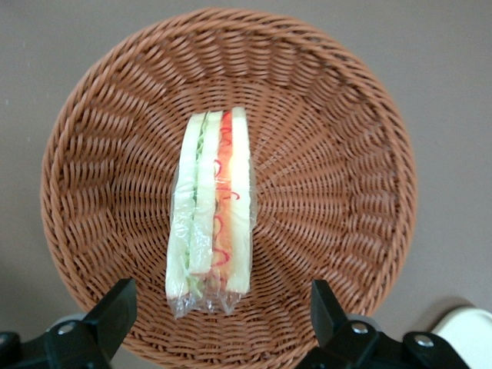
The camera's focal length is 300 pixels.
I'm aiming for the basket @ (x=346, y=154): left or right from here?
right
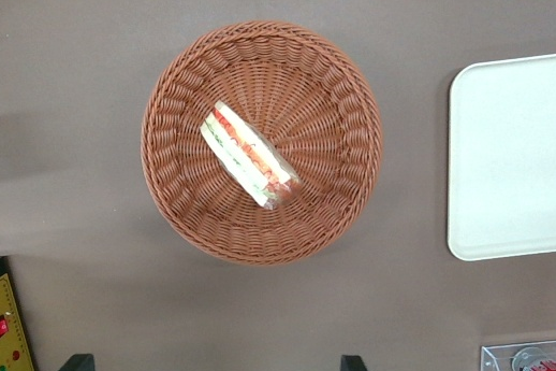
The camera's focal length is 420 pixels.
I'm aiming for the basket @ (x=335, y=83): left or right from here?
right
